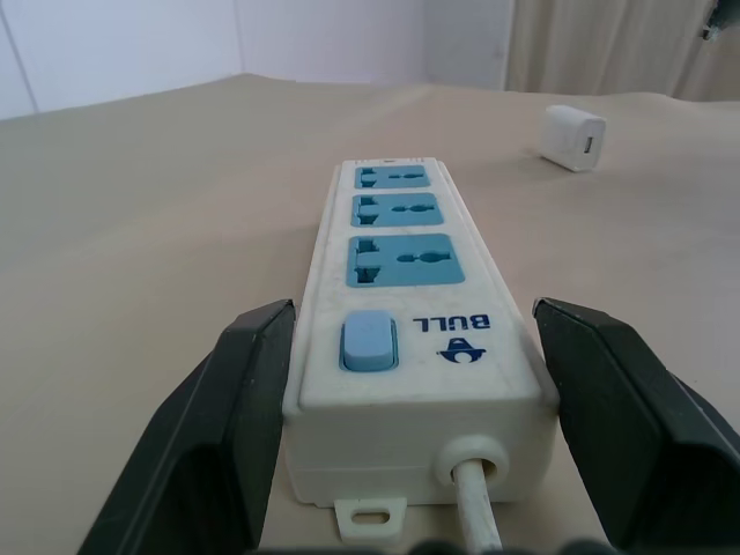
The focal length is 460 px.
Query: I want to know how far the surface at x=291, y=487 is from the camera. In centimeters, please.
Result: Around 10.8 centimeters
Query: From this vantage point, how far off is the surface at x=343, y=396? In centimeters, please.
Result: Around 8.6 centimeters
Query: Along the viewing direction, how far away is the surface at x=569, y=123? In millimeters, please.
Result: Around 298 millimeters
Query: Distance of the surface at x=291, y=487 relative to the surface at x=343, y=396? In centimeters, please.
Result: Around 3.8 centimeters
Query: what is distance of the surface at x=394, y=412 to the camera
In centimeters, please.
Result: Around 8.7 centimeters
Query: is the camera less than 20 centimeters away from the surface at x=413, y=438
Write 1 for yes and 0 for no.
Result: 1
